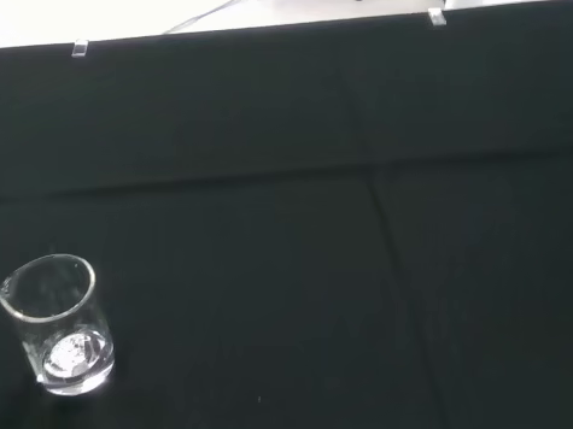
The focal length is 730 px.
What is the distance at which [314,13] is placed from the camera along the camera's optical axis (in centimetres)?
257.6

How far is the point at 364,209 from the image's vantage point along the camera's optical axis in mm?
744

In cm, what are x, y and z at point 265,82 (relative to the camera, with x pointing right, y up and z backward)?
(-2.6, 16.7, -92.8)

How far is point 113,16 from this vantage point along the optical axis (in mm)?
2608

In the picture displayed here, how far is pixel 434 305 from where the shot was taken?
0.65m

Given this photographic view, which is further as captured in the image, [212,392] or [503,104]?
[503,104]

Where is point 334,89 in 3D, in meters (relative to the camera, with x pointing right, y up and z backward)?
(0.059, 0.155, -0.911)

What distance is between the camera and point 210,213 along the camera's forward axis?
74.5cm

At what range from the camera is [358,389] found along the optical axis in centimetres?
58.6

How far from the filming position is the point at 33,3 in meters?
2.70

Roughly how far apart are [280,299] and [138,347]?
5.15 inches

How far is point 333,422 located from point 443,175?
1.051ft

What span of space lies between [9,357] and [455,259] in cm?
40.4

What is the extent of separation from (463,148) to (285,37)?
12.83 inches

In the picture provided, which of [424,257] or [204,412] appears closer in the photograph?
[204,412]

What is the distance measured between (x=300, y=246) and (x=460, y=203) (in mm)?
170

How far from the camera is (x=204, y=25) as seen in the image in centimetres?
252.6

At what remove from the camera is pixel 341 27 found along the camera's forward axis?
1.03 metres

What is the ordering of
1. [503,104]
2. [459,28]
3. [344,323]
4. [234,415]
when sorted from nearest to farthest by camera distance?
[234,415]
[344,323]
[503,104]
[459,28]

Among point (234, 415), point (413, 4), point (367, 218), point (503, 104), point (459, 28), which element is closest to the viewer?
point (234, 415)

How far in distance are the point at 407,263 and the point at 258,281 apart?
13.8cm

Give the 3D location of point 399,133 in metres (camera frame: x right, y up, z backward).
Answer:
(0.128, 0.092, -0.839)

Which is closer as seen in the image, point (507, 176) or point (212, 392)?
point (212, 392)
